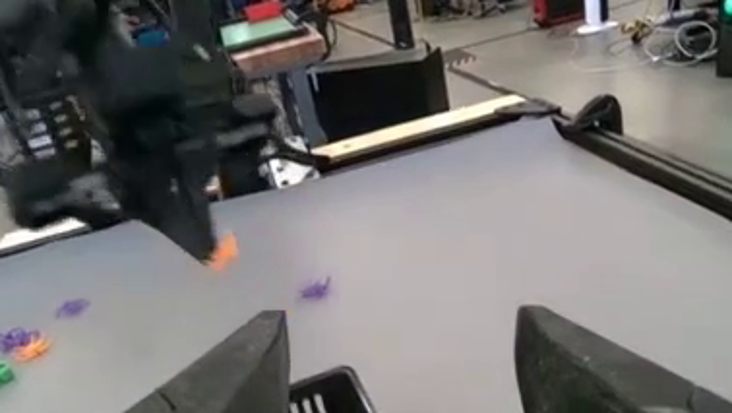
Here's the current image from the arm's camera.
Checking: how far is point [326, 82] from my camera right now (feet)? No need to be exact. The camera is 8 feet from point [326, 82].
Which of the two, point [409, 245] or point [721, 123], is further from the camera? The farther one is point [721, 123].
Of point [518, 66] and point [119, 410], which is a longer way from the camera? That would be point [518, 66].
